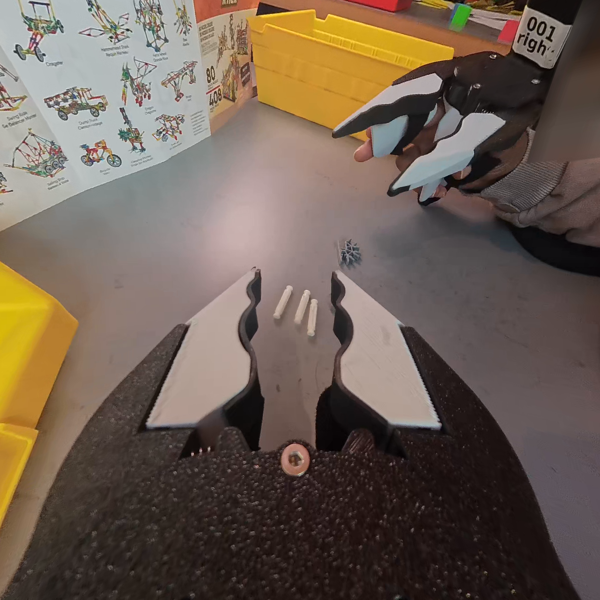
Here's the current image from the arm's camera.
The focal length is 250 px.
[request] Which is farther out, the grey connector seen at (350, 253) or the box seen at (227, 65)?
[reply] The box
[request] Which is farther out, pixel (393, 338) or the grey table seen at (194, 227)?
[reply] The grey table seen at (194, 227)
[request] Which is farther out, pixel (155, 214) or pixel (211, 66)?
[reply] Pixel (211, 66)
